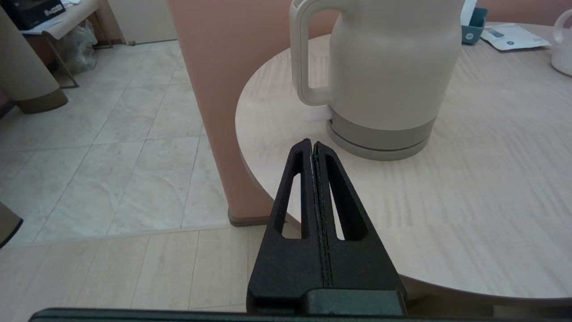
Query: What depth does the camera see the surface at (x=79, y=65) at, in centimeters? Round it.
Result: 206 centimeters
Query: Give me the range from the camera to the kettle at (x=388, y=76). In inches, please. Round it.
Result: 11 inches
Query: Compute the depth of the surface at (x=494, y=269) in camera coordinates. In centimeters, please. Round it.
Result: 26 centimeters
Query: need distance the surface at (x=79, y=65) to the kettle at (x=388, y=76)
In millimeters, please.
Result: 2456 millimeters
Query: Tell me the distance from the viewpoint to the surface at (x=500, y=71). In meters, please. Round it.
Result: 0.50 meters
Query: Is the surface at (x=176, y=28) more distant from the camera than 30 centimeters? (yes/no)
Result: yes
